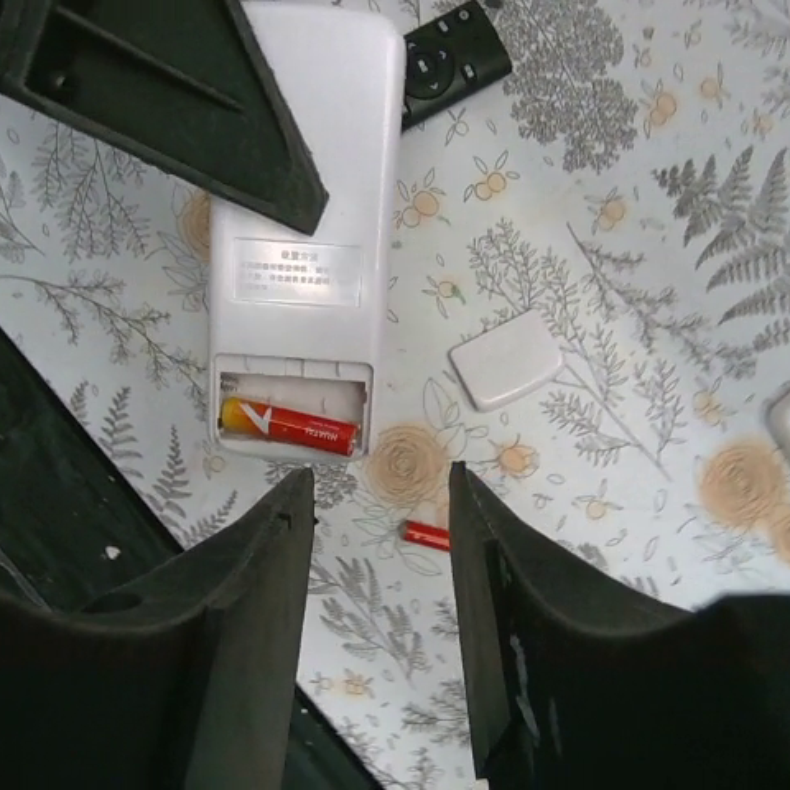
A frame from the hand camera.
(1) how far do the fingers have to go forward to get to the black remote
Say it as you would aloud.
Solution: Twenty-four centimetres.
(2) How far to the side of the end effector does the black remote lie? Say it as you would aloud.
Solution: Right three centimetres.
